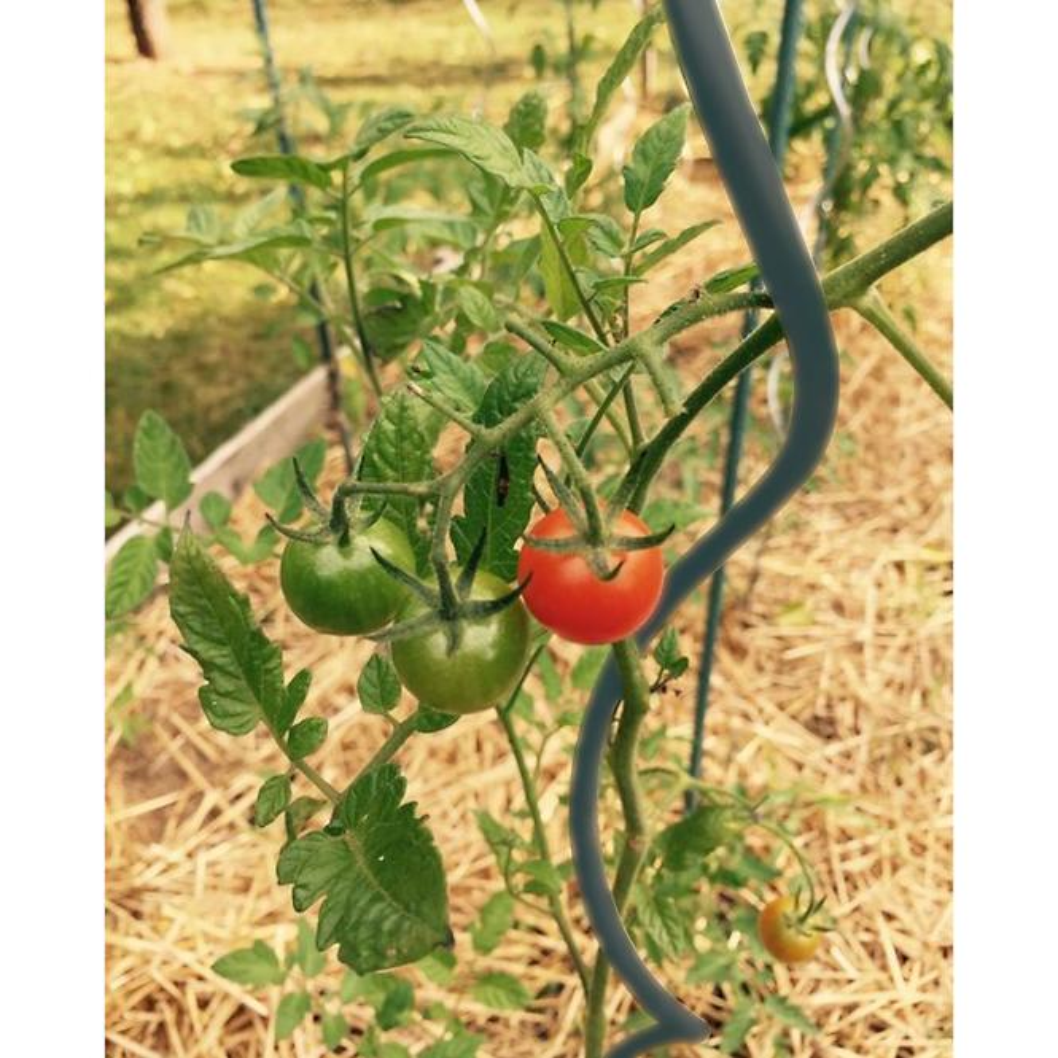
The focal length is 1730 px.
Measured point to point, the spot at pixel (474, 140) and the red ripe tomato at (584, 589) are 15.4 centimetres apart.
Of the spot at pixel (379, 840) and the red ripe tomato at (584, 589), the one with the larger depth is the spot at pixel (379, 840).
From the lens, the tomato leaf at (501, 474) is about 56.4 centimetres away.
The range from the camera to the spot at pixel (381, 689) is 65.4 centimetres.
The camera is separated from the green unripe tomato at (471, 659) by 52.7 centimetres.
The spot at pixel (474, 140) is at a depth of 55.9 centimetres.
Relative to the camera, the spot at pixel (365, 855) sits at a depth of 60.0 centimetres.
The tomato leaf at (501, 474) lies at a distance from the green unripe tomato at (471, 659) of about 6.9 centimetres.
